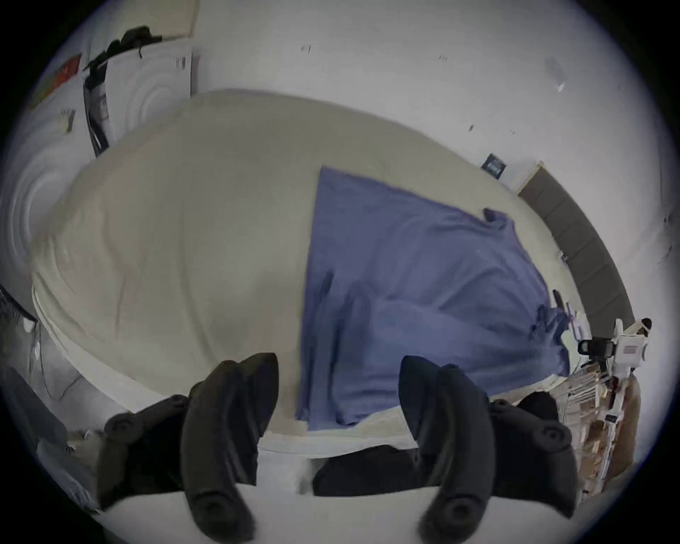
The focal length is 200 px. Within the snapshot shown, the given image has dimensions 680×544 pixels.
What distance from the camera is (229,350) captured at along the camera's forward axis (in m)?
0.16

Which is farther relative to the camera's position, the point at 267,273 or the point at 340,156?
the point at 340,156

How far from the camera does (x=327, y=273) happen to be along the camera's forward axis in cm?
22.6

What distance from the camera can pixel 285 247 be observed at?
0.23 metres

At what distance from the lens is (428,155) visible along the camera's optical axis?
23.46 inches

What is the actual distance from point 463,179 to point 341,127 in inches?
17.81

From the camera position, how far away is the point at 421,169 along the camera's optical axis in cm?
47.8

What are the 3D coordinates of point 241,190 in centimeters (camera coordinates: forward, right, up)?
(25.6, -14.4, 12.1)

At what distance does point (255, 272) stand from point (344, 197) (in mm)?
185

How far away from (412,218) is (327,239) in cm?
16.6

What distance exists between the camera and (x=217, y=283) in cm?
18.2

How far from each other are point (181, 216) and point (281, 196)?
0.477 ft

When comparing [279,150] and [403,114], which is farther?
[403,114]

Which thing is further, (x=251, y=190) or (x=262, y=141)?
(x=262, y=141)

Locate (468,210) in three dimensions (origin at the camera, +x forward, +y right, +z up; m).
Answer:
(0.432, 0.327, 0.161)

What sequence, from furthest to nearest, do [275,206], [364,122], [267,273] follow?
[364,122] → [275,206] → [267,273]

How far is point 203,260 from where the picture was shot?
189mm

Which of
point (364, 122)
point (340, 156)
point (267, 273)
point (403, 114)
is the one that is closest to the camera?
point (267, 273)

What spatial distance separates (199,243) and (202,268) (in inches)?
1.46

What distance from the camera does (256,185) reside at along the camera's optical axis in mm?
268

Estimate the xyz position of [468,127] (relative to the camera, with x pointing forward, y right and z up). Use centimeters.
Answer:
(79.7, 73.4, 83.8)

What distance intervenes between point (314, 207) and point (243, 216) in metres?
0.10

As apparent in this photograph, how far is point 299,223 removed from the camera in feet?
0.83
